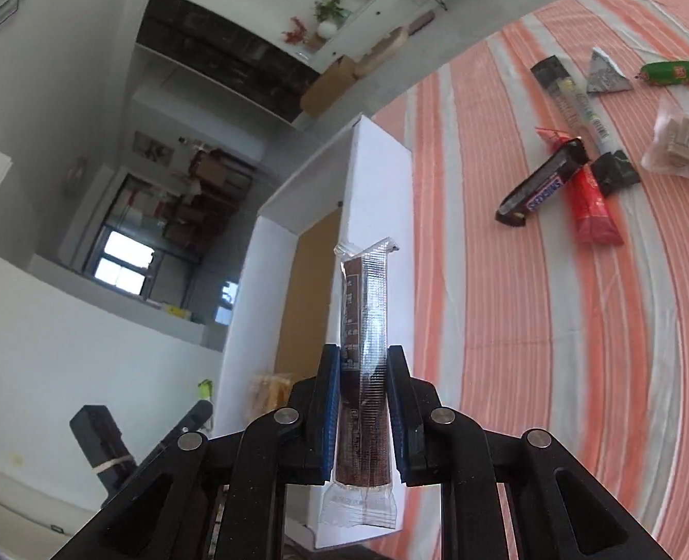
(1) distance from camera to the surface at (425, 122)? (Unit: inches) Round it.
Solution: 18 in
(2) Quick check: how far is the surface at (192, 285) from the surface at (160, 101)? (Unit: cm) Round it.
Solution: 284 cm
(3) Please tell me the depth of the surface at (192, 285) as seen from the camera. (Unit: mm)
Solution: 4629 mm
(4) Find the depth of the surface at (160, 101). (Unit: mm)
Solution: 3338 mm
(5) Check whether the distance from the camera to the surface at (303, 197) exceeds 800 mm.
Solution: No
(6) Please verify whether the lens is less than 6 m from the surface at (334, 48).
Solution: Yes
